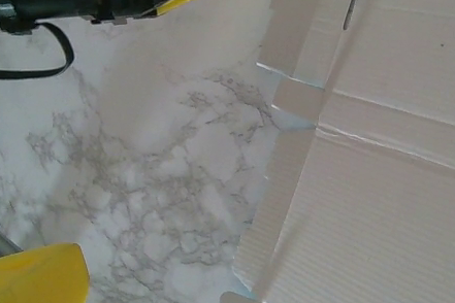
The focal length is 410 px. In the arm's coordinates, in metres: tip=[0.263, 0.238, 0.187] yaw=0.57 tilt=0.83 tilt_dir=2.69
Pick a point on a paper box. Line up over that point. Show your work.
Paper box: at (441, 36)
Where the gripper would land: (433, 235)
Offset right in the picture ≈ 0.015 m
Offset up in the picture ≈ 0.122 m
Picture right, in the arm's axes = (cos(yaw), sin(yaw)) = (cos(0.57), sin(0.57)) = (0.842, 0.540)
Picture up, in the arm's axes = (-sin(yaw), cos(yaw)) = (-0.540, 0.842)
Move = offset right × picture right + offset up × picture up = 0.015 × (0.842, 0.540) + 0.122 × (-0.540, 0.842) = (-0.053, 0.111) m
Goal = tip + move = (0.263, 0.238) + (-0.053, 0.111) = (0.210, 0.349) m
Length of the move = √((-0.053)² + 0.111²) = 0.123 m
Lined up before moving (within 0.02 m)? 0.123 ≥ 0.02, so no
